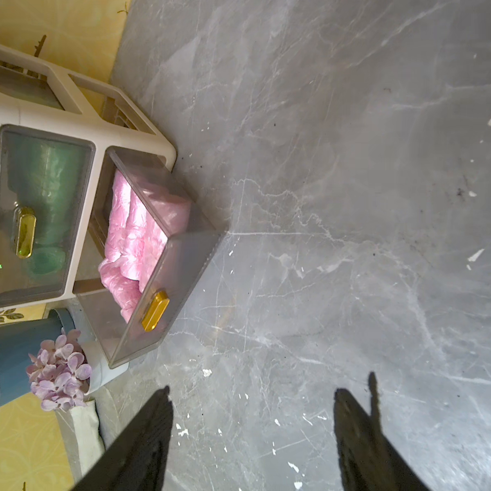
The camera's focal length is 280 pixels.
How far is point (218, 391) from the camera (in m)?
0.298
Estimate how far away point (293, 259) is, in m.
0.229
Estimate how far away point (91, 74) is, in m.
0.435
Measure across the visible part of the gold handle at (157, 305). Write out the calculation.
Physical size ≈ 4.4 cm
Edges: (145, 330), (165, 292)
Size in the image = sqrt((165 - 145)^2 + (330 - 292)^2) = 43 px
